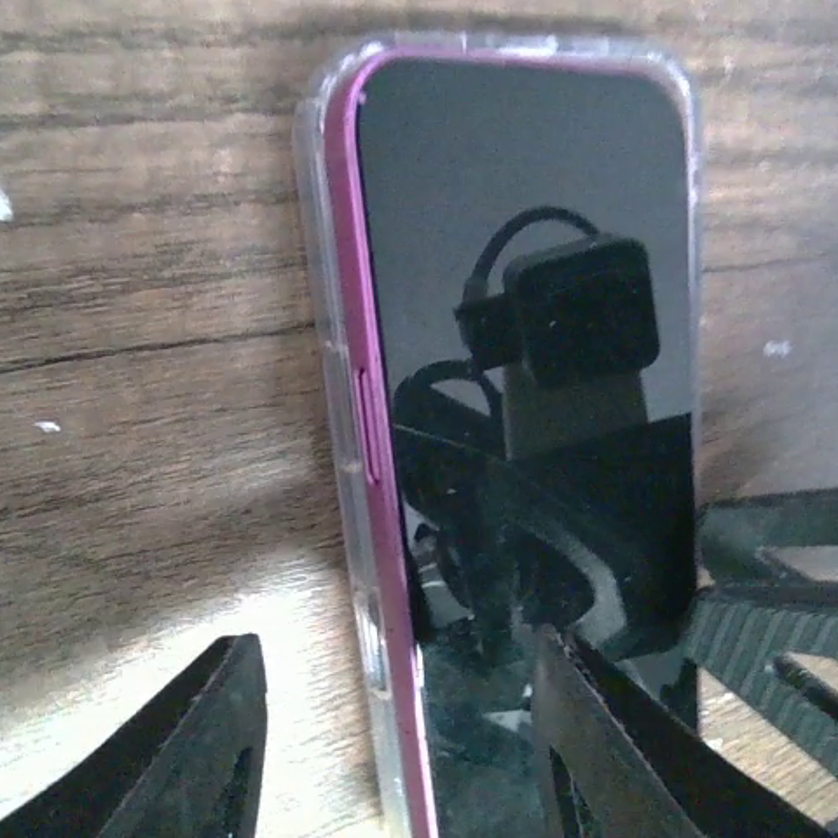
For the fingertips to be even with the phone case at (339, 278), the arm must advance 3 centimeters.
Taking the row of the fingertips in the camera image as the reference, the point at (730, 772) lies below it.
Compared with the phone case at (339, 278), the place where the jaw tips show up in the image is lower.
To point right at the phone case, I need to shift 1 centimeter left and 5 centimeters up.
